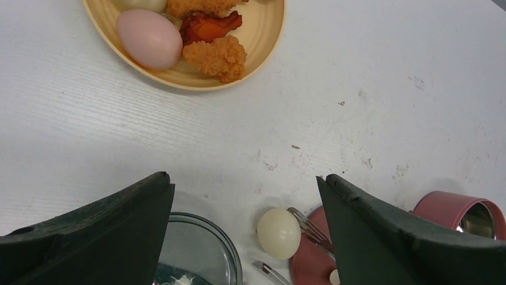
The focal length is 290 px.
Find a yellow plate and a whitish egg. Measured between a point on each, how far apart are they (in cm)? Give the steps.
Yellow plate: pixel (263, 10), depth ≈ 32.2 cm
Whitish egg: pixel (278, 230), depth ≈ 31.7 cm
Difference in the image plane ≈ 24.6 cm
Depth difference = 32.2 - 31.7 = 0.5 cm
Straight-line distance = √(difference in the image plane² + depth difference²) = √(24.6² + 0.5²) = 24.6 cm
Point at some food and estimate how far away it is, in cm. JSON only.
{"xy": [218, 57], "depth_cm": 26.7}
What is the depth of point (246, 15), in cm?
31.7
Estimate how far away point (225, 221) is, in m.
0.32
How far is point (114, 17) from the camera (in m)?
0.26
